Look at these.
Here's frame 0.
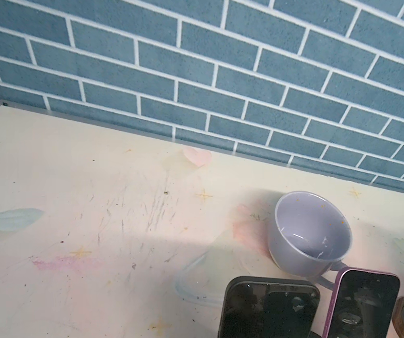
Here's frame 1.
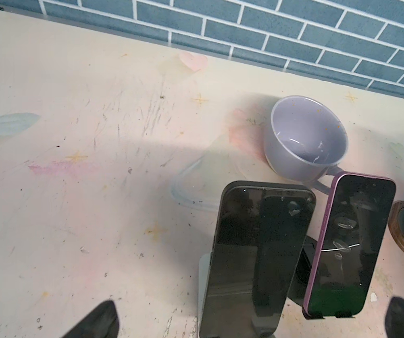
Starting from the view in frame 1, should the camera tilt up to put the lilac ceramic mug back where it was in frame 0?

yes

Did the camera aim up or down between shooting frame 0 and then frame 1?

down

